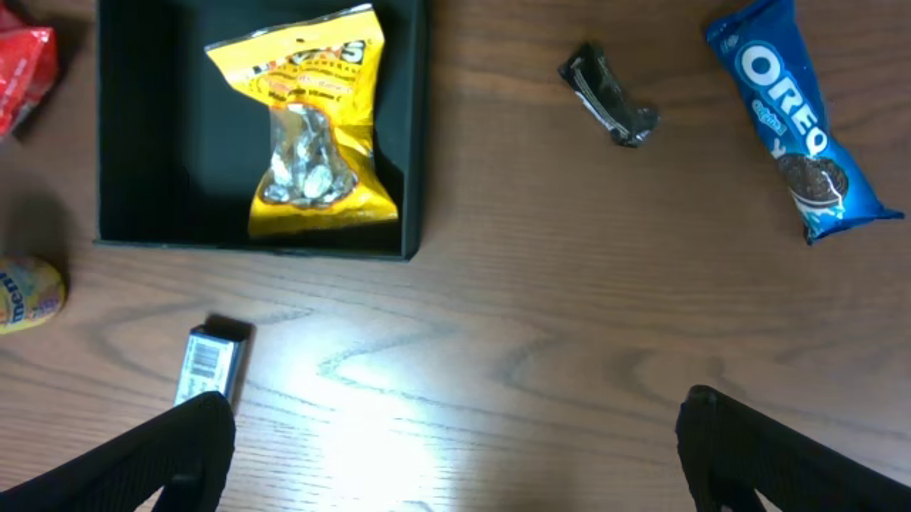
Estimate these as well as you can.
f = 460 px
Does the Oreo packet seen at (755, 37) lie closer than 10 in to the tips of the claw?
no
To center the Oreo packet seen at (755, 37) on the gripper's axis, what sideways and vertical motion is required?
Aligning the claw with the Oreo packet seen at (755, 37) in the gripper frame takes 209 mm to the right and 76 mm up.
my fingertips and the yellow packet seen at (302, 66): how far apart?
About 282 mm from the yellow packet seen at (302, 66).
